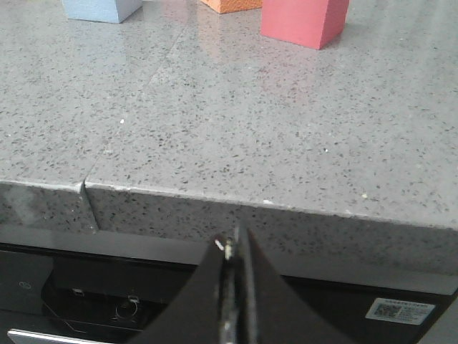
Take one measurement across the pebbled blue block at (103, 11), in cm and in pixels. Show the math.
Physical size ≈ 6.7 cm
Edge pixels: (66, 11), (133, 11)
Apparent size = 133 − 66 = 67 px
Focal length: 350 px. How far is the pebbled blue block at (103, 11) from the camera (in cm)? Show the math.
Depth = focal length × physical size / apparent size = 350 × 6.7 / 67 = 35.0 cm
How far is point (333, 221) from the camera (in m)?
0.18
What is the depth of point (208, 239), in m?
0.20
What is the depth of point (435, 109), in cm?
24.6
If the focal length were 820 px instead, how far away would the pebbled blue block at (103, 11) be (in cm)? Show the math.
Depth = focal length × physical size / apparent size = 820 × 6.7 / 67 = 82.0 cm
